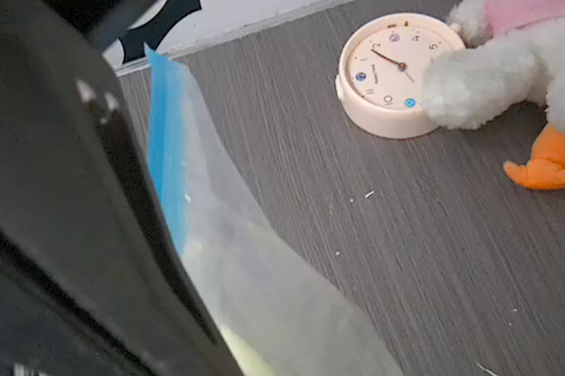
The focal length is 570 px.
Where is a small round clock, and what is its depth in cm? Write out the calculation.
Position in the image: (390, 49)
Edge pixels: (373, 133), (415, 14)
Span in the image = sqrt((415 - 373)**2 + (133 - 14)**2) = 126 px
Physical span ~ 13.3 cm
Distance = focal length * physical span / span in the image = 570 * 13.3 / 126 = 60.2 cm
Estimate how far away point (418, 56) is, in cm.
56.8
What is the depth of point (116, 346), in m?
0.096
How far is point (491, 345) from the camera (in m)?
0.468
